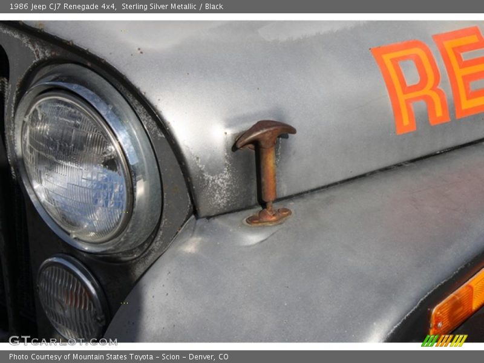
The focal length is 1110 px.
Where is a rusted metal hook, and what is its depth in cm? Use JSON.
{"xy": [267, 167], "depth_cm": 123.3}
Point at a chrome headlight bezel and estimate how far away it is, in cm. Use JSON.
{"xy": [126, 140], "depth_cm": 122.0}
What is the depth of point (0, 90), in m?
1.45
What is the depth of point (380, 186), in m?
1.31
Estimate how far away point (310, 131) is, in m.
1.27
